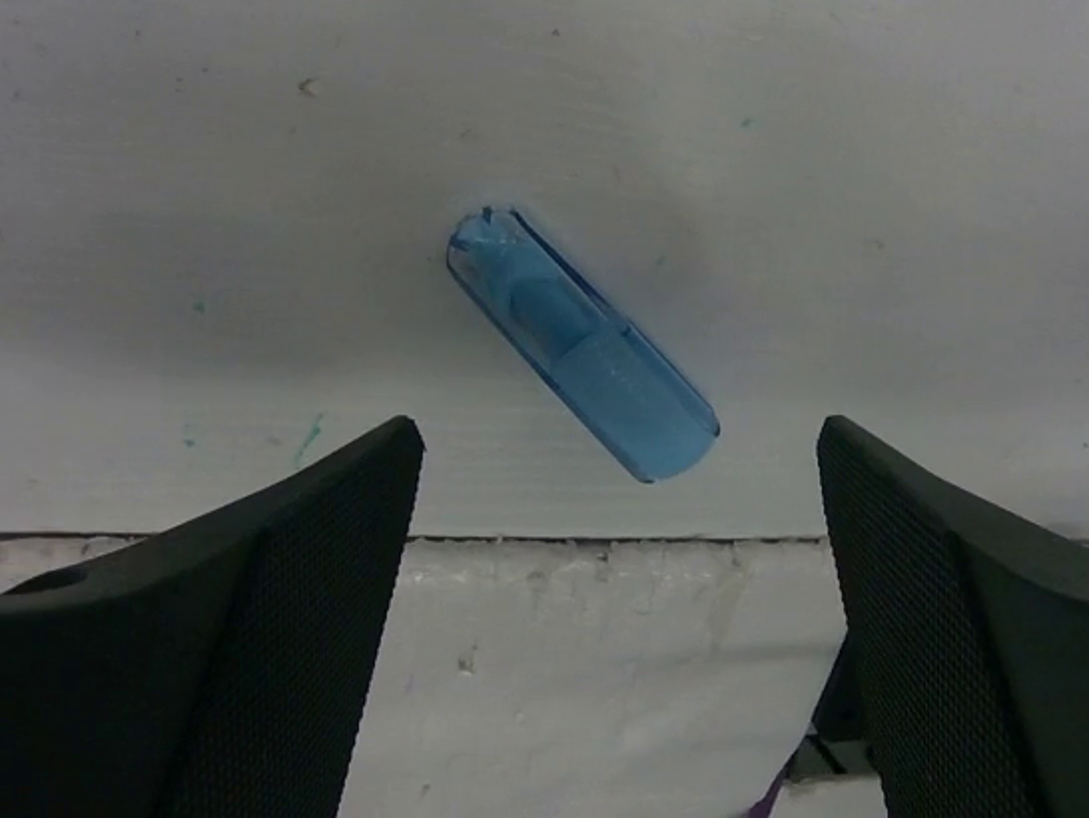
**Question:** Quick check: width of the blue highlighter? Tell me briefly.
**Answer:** Measured across, the blue highlighter comes to 23 millimetres.

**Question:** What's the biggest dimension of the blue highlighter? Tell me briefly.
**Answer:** The physical length of the blue highlighter comes to roughly 84 millimetres.

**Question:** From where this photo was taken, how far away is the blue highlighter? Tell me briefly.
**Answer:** The blue highlighter sits 189 millimetres from the camera.

